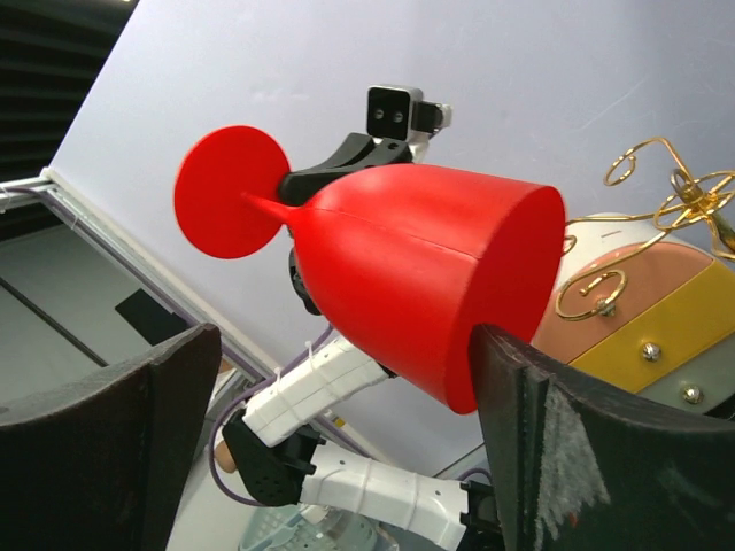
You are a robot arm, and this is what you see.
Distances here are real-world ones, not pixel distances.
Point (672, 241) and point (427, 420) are twenty-one inches apart.
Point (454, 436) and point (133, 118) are thirty-two inches apart.
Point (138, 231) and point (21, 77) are ninety-two inches apart.
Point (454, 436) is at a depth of thirty-four inches.
